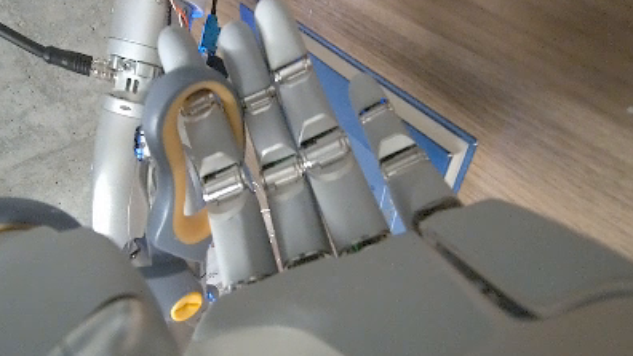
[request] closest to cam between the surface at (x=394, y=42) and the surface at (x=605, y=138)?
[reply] the surface at (x=605, y=138)
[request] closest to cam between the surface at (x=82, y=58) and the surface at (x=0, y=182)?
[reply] the surface at (x=82, y=58)
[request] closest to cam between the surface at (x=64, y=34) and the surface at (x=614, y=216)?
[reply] the surface at (x=614, y=216)
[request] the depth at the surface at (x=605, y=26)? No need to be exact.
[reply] around 146 mm
